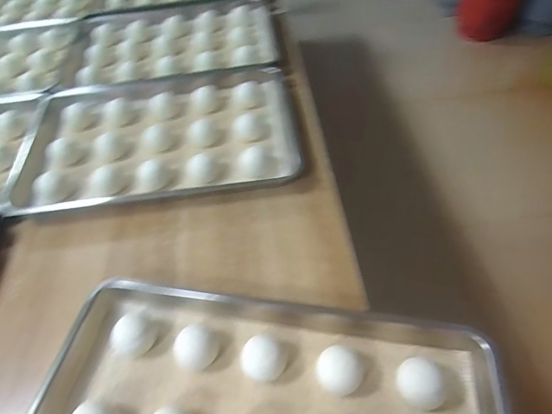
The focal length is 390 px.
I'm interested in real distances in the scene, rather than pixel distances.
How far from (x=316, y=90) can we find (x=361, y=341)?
204.2 centimetres

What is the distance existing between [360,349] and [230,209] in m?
0.343

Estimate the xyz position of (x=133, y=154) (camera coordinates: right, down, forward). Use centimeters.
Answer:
(-32.1, -11.8, 85.1)

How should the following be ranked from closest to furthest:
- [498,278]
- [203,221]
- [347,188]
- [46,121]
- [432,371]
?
[432,371], [203,221], [46,121], [498,278], [347,188]

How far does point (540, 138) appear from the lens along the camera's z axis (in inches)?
74.23

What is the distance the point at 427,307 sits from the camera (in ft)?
6.246

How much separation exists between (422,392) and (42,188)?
0.753 m

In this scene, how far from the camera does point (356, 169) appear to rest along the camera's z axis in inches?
90.35

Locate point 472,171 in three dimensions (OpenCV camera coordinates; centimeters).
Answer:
(97.6, -17.5, 198.6)

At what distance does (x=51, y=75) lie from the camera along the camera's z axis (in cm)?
99.4

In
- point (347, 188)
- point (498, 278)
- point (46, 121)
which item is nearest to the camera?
point (46, 121)

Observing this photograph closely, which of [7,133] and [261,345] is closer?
[261,345]

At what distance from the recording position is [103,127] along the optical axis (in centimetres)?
89.6

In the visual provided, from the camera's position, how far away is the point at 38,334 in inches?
23.72

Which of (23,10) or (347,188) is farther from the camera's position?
(347,188)

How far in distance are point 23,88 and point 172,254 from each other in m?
0.685

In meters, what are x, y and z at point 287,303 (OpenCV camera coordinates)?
(0.018, 0.157, 0.629)

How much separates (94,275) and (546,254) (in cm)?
178.1

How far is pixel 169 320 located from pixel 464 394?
425 mm

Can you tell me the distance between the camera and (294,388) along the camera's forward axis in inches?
21.17

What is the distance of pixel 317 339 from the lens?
0.582m

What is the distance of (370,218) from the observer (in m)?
2.226

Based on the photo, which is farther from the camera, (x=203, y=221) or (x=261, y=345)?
(x=203, y=221)
